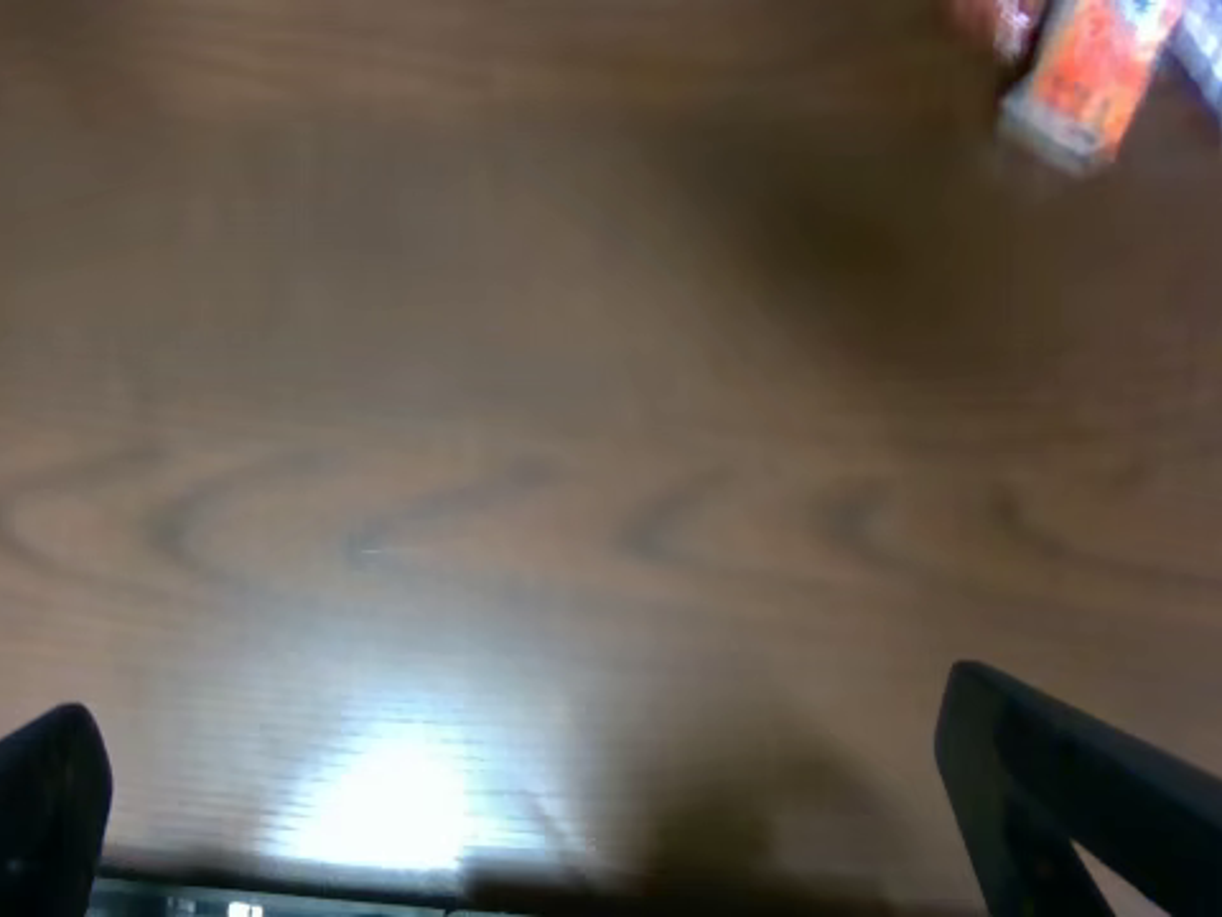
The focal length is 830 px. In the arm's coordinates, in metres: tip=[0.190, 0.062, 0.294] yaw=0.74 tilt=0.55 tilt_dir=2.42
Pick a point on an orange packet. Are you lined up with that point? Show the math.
Orange packet: at (1073, 103)
Spot straight below the gripper: (542, 604)
Gap right in the picture ~ 0.237 m
Gap up in the picture ~ 0.226 m
Picture right, in the arm's axes = (cos(yaw), sin(yaw)) = (cos(0.74), sin(0.74)) = (0.738, 0.674)
Picture up, in the arm's axes = (-sin(yaw), cos(yaw)) = (-0.674, 0.738)
Move = gap right * picture right + gap up * picture up = 0.237 * (0.738, 0.674) + 0.226 * (-0.674, 0.738) = (0.023, 0.327) m
Goal = tip + move = (0.190, 0.062) + (0.023, 0.327) = (0.213, 0.389) m
Distance to move = sqrt(0.023**2 + 0.327**2) = 0.328 m
Lined up (within 0.02 m)? 0.328 >= 0.02, so no
